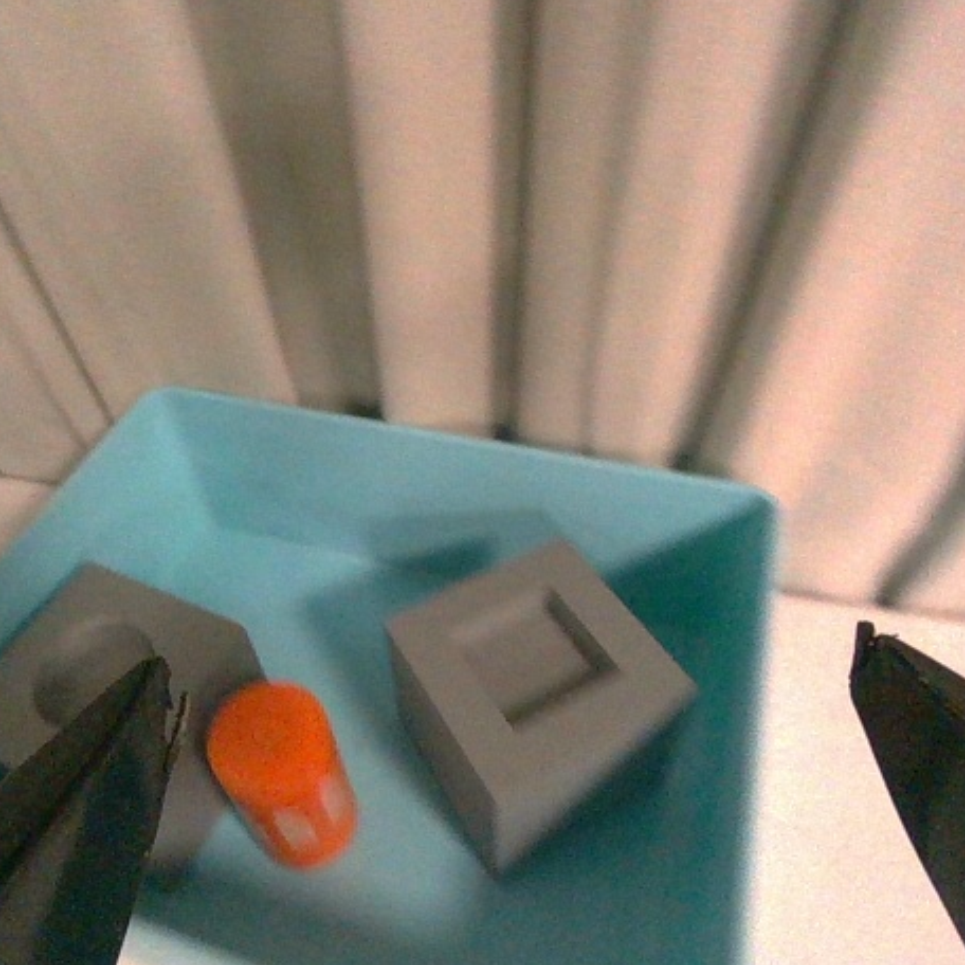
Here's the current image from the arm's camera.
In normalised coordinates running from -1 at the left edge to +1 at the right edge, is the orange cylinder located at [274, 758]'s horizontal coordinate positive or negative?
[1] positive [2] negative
[2] negative
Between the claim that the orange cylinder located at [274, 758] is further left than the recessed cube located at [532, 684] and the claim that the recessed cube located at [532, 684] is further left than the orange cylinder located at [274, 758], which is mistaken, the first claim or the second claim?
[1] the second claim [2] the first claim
[1] the second claim
